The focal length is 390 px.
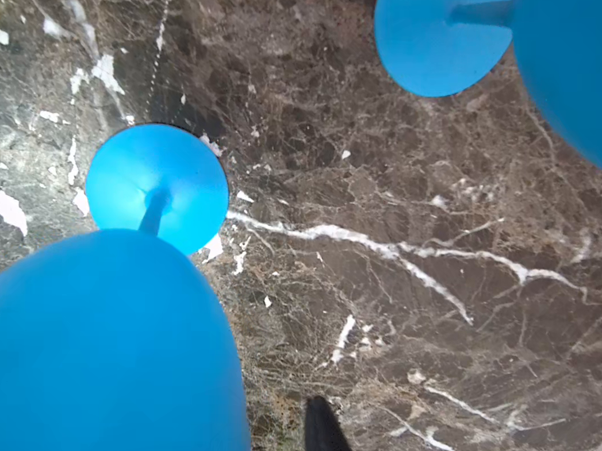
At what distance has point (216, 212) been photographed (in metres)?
0.21

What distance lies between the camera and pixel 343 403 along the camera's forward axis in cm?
30.5

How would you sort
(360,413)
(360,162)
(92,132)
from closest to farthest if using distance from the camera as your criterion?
(92,132)
(360,162)
(360,413)

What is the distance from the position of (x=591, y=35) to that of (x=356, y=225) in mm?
154

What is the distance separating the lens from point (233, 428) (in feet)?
0.25

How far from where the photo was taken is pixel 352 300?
0.861 ft

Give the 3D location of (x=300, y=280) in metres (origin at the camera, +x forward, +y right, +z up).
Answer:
(0.247, -0.002, -0.032)

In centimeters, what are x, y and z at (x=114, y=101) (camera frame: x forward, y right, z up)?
(17.8, -9.2, 5.7)

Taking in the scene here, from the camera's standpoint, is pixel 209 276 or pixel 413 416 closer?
pixel 209 276

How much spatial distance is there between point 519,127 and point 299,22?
13.8 centimetres

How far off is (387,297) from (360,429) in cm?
12.0

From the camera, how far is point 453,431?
34.6 cm

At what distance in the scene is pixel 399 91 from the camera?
206 mm

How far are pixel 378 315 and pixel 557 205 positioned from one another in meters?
0.13

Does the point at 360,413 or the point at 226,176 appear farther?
the point at 360,413

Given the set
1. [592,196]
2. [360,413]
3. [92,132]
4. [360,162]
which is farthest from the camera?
[360,413]

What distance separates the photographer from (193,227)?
21.0cm

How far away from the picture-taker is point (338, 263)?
0.25 m

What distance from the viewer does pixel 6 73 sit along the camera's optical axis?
162 mm

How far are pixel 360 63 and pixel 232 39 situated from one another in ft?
0.21

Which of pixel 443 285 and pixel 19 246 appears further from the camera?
pixel 443 285

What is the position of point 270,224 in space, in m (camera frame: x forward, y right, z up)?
(0.225, -0.019, 0.001)
